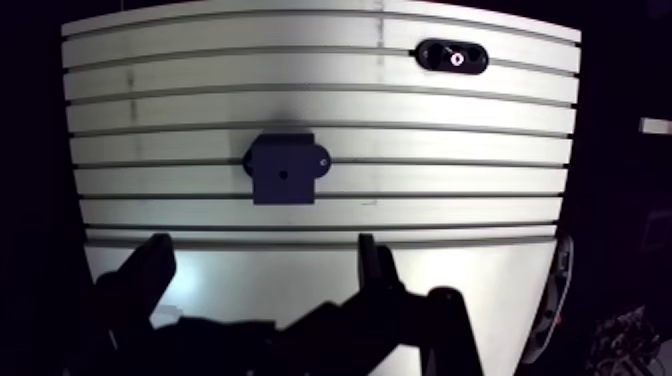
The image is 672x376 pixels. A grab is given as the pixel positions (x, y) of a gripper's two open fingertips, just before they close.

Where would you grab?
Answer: [[249, 167], [320, 166]]

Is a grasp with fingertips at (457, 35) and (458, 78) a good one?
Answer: Yes

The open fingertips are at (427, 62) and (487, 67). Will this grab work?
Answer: Yes

